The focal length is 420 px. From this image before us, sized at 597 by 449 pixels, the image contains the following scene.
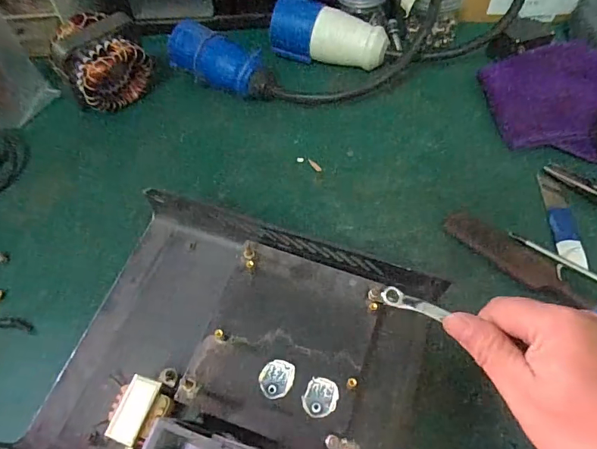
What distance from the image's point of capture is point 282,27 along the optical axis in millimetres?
500

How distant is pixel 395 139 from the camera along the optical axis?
43.7 cm

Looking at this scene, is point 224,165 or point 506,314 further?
point 224,165

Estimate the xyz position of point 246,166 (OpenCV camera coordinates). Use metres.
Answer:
(-0.052, -0.058, 0.424)

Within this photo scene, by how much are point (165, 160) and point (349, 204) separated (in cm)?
19.4

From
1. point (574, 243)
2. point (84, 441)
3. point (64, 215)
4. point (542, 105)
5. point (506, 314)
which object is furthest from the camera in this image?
point (542, 105)

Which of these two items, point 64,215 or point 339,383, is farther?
point 64,215

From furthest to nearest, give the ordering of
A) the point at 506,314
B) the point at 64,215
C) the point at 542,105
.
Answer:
the point at 542,105 > the point at 64,215 > the point at 506,314

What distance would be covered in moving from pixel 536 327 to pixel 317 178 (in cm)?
24.1

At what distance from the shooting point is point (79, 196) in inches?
15.93

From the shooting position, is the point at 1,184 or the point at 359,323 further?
the point at 1,184

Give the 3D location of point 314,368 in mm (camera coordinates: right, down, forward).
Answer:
(9, 87, 253)

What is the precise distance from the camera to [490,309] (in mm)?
242

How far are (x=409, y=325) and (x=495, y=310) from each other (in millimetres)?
74

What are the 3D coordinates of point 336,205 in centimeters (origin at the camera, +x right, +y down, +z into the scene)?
(3.5, -1.8, 39.0)

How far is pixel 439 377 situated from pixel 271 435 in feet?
0.394

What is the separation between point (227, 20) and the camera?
0.597 m

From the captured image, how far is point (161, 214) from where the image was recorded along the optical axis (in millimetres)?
339

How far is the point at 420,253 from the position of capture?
34.8cm

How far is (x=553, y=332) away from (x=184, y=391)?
0.200 meters

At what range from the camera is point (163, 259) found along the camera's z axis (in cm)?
32.2

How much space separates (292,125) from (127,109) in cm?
19.6

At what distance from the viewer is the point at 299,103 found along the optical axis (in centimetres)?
47.8
